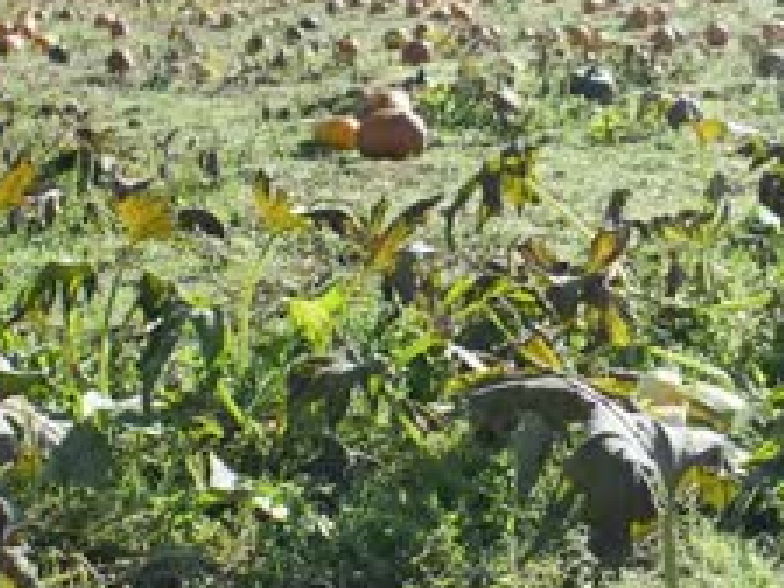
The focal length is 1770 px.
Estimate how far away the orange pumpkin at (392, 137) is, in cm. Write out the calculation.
Edges: (356, 135), (428, 135)
Physical span ≈ 30.8 cm
Apparent span = 428 - 356 = 72 px
Depth = focal length · physical span / apparent span = 1770 · 30.8 / 72 = 757.2 cm
